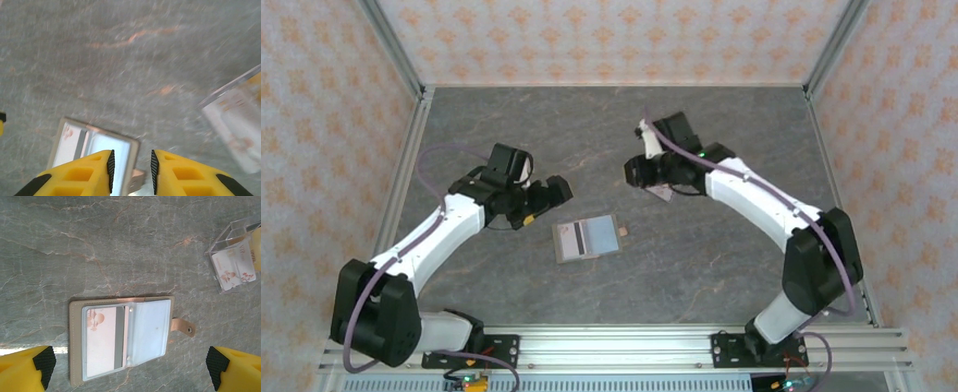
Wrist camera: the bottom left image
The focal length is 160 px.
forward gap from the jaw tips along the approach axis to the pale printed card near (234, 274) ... 21.2 centimetres.
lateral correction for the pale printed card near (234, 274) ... Right.
